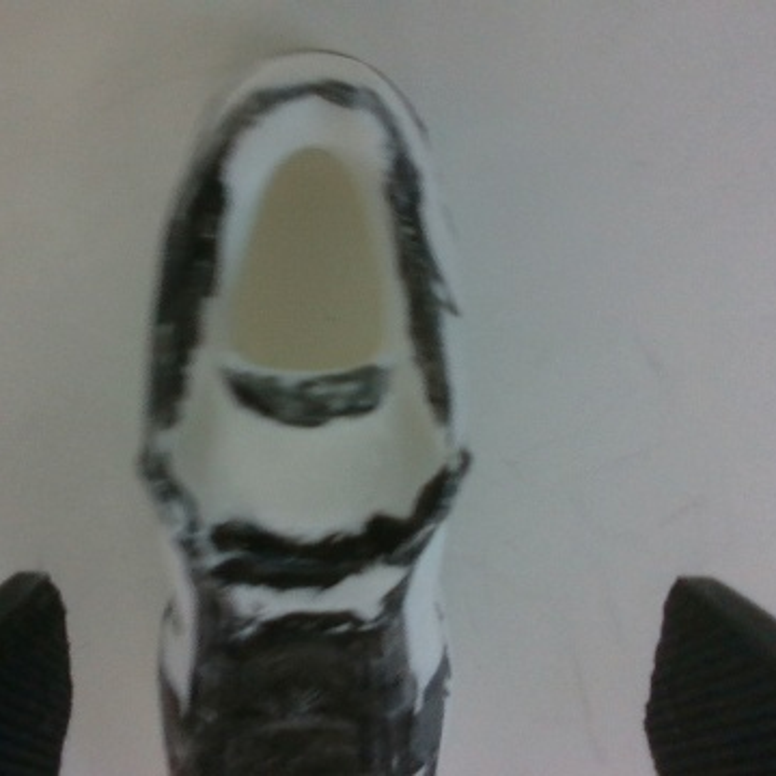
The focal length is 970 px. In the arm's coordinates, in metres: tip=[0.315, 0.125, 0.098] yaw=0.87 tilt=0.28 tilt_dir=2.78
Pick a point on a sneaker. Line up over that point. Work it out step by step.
Sneaker: at (307, 432)
Spot straight below the gripper: (368, 578)
Gap right in the image ≈ -0.009 m
Gap up in the image ≈ 0.023 m
Image right, in the arm's axes = (cos(yaw), sin(yaw)) = (cos(0.87), sin(0.87)) = (0.645, 0.764)
Image up, in the arm's axes = (-sin(yaw), cos(yaw)) = (-0.764, 0.645)
Move = gap right × image right + gap up × image up = -0.009 × (0.645, 0.764) + 0.023 × (-0.764, 0.645) = (-0.023, 0.008) m
Target = tip + move = (0.315, 0.125) + (-0.023, 0.008) = (0.292, 0.133) m
Distance to move = √((-0.023)² + 0.008²) = 0.024 m
Lined up before the move (within 0.02 m)? 0.024 ≥ 0.02, so no
